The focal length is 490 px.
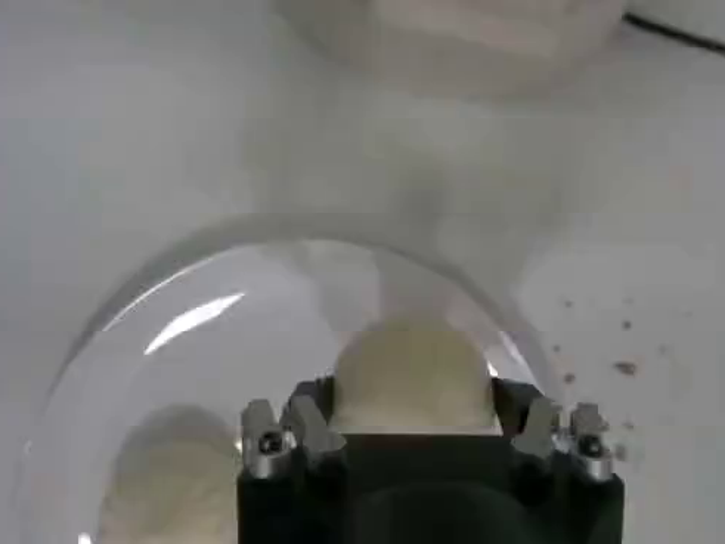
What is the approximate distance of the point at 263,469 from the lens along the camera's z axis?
0.391 feet

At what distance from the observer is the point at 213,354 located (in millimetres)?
302

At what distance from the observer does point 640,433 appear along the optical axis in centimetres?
32.3

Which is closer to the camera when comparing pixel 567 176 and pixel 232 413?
pixel 232 413

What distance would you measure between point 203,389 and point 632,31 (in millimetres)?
398

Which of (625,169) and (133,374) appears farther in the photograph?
(625,169)

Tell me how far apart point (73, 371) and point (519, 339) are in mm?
273

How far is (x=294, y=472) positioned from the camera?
0.400 feet

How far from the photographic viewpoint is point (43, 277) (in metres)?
0.315

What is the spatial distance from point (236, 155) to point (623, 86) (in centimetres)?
28.5

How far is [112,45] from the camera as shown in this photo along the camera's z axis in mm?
338

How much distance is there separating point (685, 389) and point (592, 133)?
19.4 centimetres

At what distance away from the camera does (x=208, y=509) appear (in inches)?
11.53

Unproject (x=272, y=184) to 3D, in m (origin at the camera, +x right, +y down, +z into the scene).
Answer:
(-0.059, -0.058, 0.331)

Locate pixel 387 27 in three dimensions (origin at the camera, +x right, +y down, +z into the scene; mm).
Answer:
(18, -173, 349)

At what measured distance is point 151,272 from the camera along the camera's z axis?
319 millimetres

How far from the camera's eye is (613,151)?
1.137 feet

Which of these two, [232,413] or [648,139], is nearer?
[232,413]

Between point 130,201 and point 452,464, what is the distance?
280mm

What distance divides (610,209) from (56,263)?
14.68 inches

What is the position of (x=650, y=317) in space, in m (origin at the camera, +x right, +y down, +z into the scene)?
(0.204, 0.032, 0.333)
